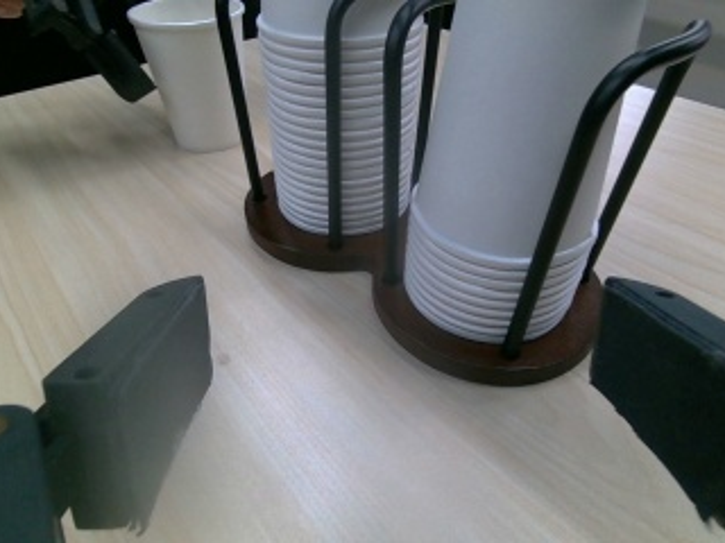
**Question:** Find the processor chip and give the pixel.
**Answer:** not in the image

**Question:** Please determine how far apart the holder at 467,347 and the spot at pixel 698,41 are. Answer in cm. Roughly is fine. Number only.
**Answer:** 13

